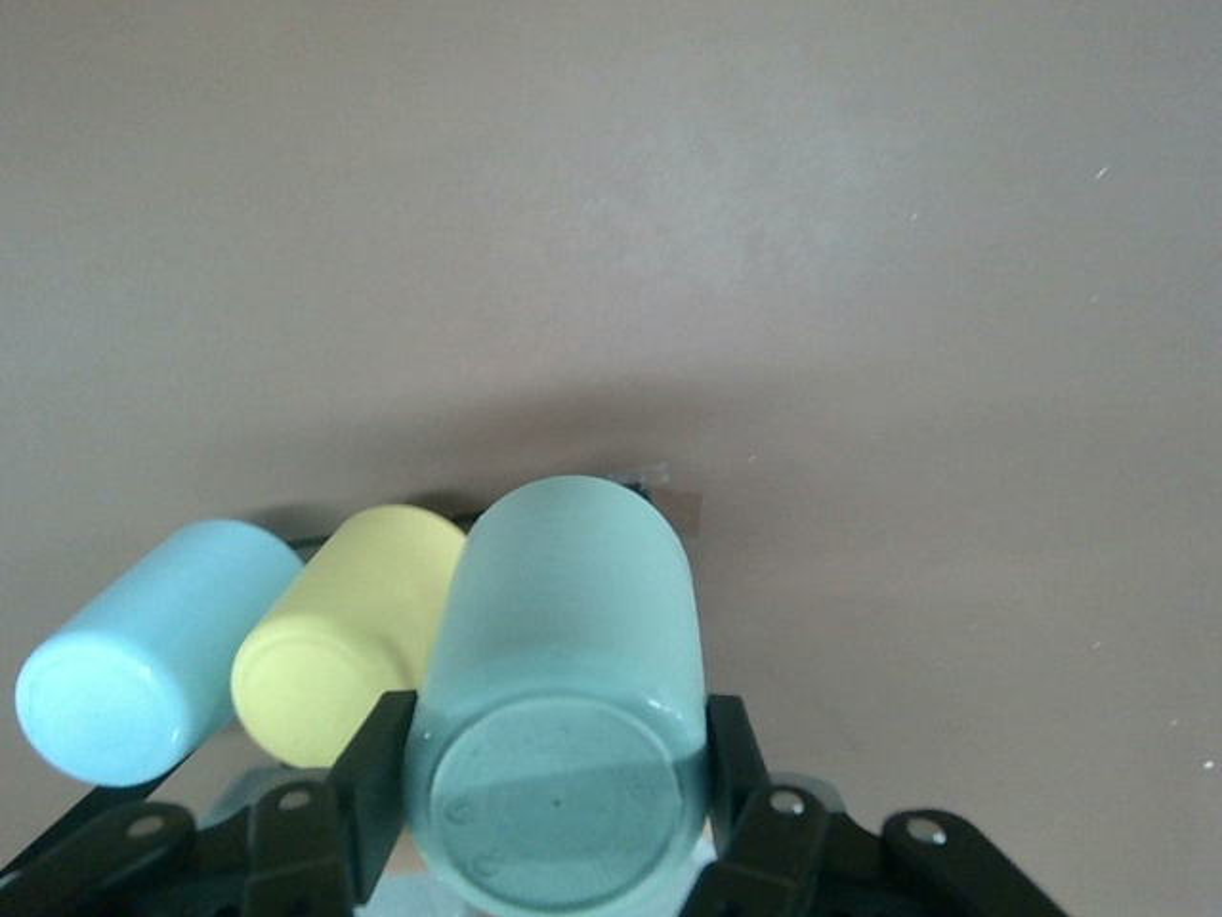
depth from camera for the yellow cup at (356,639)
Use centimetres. 23.1
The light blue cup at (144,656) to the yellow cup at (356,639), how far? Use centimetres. 7.6
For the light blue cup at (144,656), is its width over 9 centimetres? No
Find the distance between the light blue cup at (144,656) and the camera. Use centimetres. 24.2
